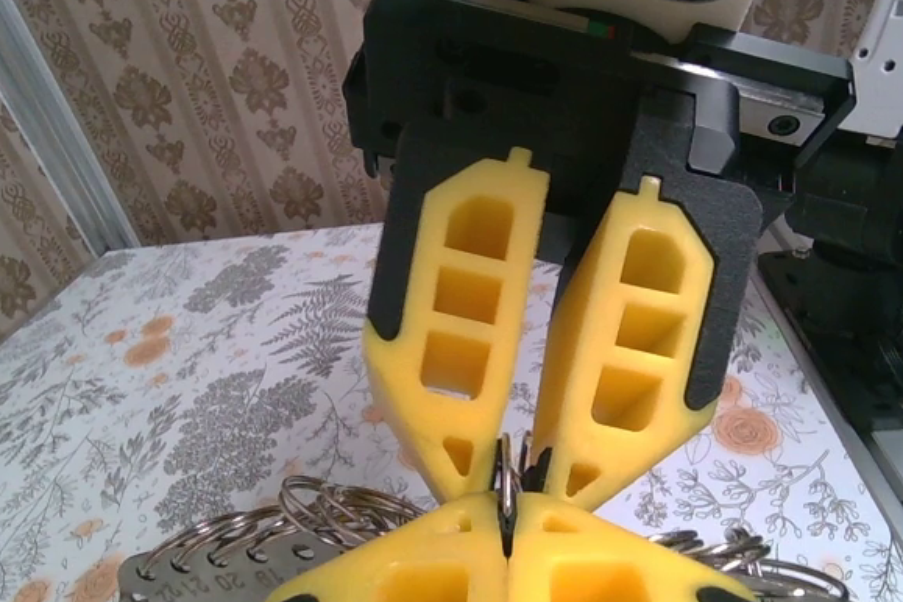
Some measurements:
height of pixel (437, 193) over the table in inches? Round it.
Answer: about 10 inches
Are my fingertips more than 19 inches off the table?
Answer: no
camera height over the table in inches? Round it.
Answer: about 12 inches
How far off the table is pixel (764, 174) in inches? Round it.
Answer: about 9 inches
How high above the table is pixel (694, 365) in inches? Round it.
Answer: about 9 inches
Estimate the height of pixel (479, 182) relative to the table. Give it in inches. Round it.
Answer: about 10 inches
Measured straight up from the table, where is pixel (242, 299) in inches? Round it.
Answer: about 0 inches
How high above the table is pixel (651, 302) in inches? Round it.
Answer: about 9 inches
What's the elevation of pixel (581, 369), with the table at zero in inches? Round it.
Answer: about 9 inches
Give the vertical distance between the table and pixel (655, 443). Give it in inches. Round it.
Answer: about 9 inches
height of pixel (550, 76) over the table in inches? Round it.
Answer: about 10 inches
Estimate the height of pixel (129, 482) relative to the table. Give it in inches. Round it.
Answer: about 0 inches
